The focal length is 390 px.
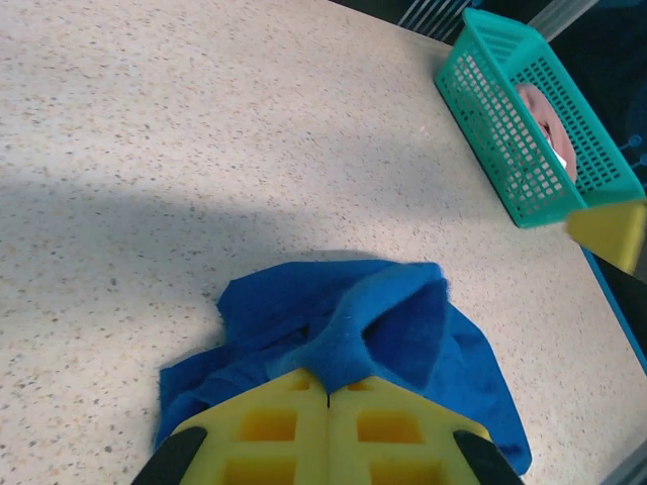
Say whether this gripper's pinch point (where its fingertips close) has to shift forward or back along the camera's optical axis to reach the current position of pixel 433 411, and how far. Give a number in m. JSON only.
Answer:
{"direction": "back", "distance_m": 0.024}

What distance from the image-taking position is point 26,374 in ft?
0.743

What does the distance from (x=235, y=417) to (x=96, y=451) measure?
0.722ft

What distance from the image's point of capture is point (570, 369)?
0.504m

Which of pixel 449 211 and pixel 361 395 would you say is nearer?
pixel 361 395

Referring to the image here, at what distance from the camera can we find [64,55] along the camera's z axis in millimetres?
322

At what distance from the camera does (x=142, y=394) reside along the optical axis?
25.2 cm

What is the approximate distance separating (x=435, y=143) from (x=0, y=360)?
525mm

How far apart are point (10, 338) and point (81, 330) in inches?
1.40

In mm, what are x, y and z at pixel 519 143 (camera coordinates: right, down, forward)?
(269, -135, 536)

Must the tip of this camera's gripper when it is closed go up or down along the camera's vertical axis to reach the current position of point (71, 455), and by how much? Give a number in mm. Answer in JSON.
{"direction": "down", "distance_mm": 87}

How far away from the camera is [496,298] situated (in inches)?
19.13

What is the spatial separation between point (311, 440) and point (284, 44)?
49.9 cm

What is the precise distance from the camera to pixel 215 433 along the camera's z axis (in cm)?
6.2

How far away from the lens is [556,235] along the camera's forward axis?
63.7 centimetres

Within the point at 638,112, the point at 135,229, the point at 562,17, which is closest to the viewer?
the point at 135,229

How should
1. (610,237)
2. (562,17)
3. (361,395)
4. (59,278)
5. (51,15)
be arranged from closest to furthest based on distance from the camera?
(361,395)
(610,237)
(59,278)
(51,15)
(562,17)

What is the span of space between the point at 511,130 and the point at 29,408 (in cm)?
58.8

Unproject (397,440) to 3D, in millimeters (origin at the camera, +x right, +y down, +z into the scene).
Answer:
(14, 36, 72)

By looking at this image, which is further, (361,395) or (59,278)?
(59,278)

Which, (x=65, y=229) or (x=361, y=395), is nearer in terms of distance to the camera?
(x=361, y=395)

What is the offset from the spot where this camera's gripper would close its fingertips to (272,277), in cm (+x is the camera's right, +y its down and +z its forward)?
(-4.0, -0.7, 20.6)

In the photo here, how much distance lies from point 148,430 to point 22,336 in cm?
9.4

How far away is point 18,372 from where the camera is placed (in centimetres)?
22.5

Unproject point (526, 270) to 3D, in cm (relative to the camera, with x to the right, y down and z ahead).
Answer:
(28.3, 4.0, 54.6)

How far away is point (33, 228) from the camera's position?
0.851 feet

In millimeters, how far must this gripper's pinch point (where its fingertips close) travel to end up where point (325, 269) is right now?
230
